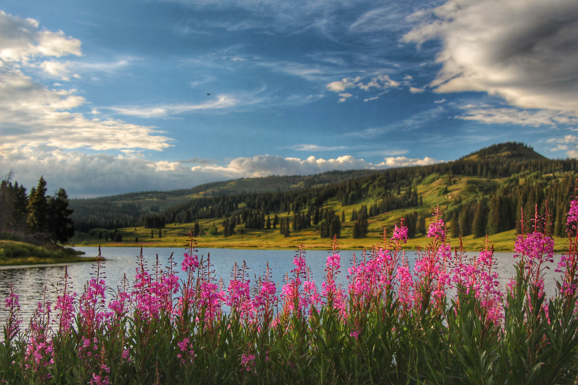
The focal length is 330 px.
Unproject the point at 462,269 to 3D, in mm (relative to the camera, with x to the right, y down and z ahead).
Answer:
(4241, 1892, 7969)

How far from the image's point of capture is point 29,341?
8.59 metres

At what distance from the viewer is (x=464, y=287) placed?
749cm

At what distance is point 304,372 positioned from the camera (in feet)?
23.1

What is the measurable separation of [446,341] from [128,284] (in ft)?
24.5

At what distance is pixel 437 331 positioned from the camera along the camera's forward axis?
262 inches

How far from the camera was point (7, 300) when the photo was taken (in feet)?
26.3

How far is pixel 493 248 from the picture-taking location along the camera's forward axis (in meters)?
7.48

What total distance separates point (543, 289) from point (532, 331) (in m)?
0.90

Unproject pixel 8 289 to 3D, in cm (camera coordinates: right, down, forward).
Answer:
(-2496, 867, 2903)

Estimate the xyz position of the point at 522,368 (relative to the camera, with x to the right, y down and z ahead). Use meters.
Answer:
(4.20, 3.17, 5.86)

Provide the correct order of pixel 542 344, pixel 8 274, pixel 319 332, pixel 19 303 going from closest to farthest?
1. pixel 542 344
2. pixel 319 332
3. pixel 19 303
4. pixel 8 274

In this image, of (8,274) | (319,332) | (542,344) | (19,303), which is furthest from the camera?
(8,274)

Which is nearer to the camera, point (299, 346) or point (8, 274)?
point (299, 346)

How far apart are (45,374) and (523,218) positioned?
413 inches

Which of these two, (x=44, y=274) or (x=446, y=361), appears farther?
(x=44, y=274)

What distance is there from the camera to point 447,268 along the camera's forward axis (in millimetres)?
8000

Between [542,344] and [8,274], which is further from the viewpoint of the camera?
[8,274]

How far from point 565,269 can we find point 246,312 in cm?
798

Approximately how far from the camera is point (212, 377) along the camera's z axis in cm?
678

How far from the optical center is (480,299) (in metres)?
6.98

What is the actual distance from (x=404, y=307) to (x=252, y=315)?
11.8ft

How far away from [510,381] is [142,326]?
7263 mm
